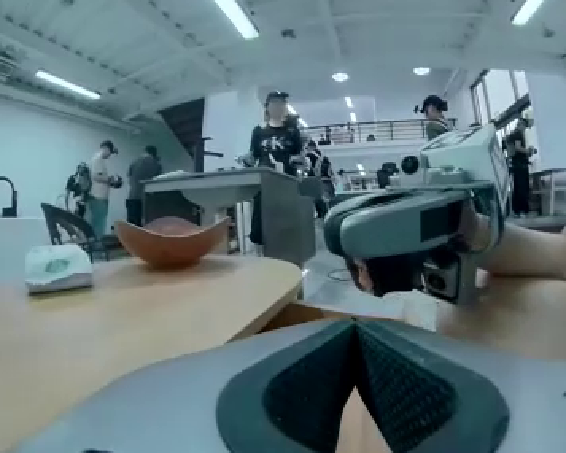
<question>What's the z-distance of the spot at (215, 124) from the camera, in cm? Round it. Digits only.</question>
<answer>395</answer>
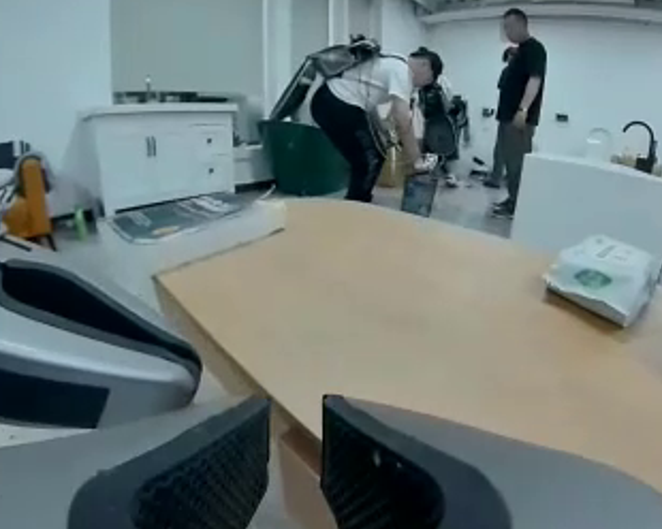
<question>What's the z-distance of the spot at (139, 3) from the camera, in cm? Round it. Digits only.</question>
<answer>179</answer>
